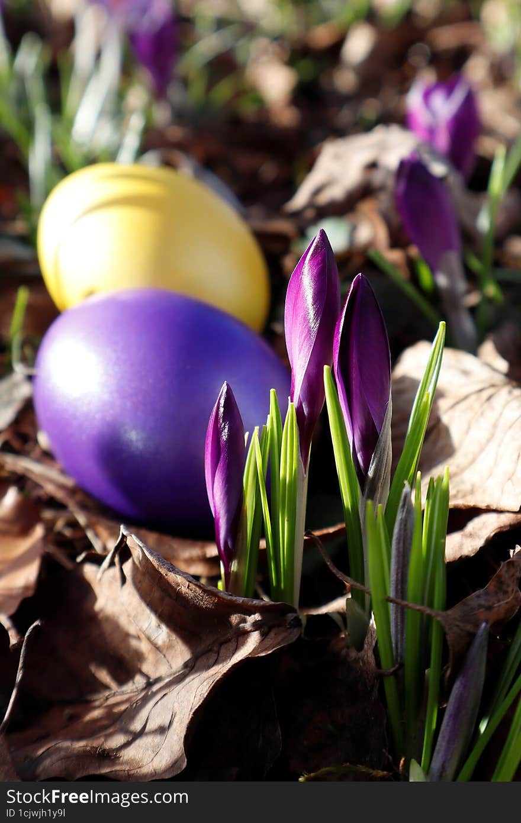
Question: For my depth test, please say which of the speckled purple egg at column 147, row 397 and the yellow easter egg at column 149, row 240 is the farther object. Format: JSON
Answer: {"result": "yellow easter egg"}

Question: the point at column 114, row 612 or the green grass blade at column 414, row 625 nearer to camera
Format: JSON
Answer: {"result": "green grass blade at column 414, row 625"}

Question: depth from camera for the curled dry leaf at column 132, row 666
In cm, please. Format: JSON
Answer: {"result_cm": 20.4}

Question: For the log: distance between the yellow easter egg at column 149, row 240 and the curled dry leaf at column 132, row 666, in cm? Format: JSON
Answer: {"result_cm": 10.9}

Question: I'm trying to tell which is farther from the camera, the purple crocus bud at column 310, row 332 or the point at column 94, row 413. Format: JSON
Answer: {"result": "point at column 94, row 413"}

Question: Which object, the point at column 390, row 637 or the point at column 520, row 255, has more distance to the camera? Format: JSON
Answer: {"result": "point at column 520, row 255"}

